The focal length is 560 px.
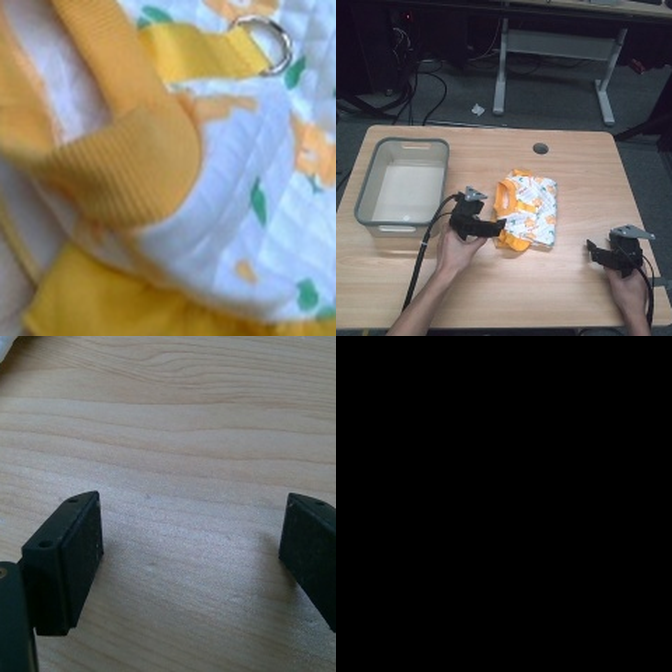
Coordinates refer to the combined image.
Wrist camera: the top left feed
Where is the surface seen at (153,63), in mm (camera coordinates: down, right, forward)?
(-31, -5, 172)

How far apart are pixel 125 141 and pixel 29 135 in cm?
3.3

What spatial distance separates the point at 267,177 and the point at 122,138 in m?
0.055

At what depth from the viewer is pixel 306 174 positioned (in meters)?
0.179

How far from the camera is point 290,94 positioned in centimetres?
20.4

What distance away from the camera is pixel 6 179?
15.9cm

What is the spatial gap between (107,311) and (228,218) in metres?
0.037

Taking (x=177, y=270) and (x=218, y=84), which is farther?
(x=218, y=84)

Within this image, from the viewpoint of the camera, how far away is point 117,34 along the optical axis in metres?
0.162

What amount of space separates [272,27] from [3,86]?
0.366 ft

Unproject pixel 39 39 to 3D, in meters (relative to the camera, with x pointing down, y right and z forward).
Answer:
(-0.039, -0.039, 0.167)

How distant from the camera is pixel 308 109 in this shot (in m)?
0.201

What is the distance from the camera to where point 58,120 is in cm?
16.0

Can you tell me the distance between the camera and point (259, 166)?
156mm

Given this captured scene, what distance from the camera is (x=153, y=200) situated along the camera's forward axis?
12.2cm

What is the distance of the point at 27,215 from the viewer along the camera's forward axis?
154 mm

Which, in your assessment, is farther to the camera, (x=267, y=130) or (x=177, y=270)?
(x=267, y=130)

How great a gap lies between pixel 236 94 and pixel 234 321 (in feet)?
0.215

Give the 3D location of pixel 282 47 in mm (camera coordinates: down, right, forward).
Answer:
(-43, 40, 214)

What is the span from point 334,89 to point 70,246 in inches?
4.31
